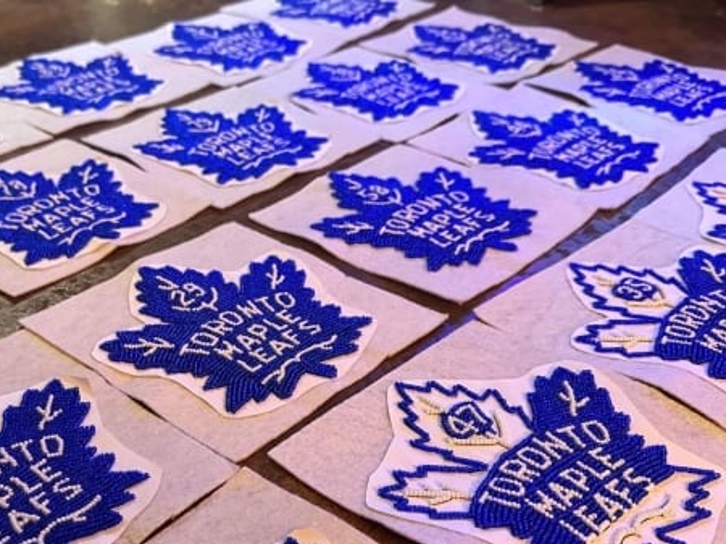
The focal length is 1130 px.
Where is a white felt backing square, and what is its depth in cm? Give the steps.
Position in the image: (415, 268)
Endpoints: (250, 217), (589, 217)
Span in pixels = 589 - 250 = 339 px
Actual span ≈ 12.5 cm
Distance from the camera = focal length × actual span / span in pixels = 1130 × 12.5 / 339 = 41.7 cm
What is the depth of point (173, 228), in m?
0.415
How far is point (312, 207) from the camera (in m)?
0.426
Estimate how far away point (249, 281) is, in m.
0.378
